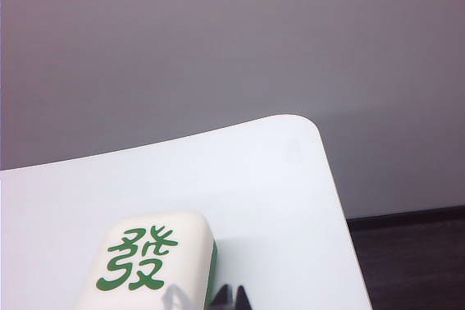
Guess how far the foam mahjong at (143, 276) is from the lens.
~25.6 centimetres
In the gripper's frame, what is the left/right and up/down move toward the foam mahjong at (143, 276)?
left by 7.7 centimetres, down by 12.7 centimetres
